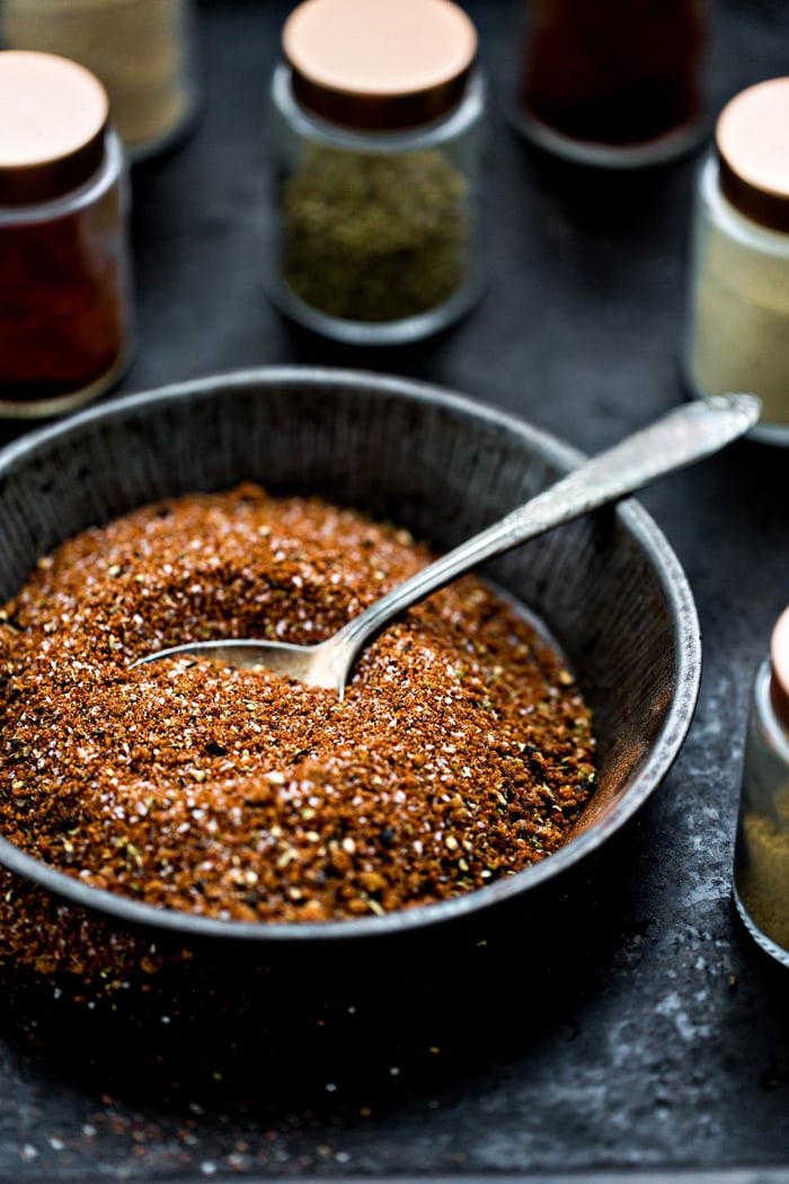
Input: How much jaw opening does the clear glass jar body at x=375, y=220 require, in mm?
Output: About 47 mm
Input: camera to the silver spoon distance pls
Report lengths in mm.
Output: About 451 mm
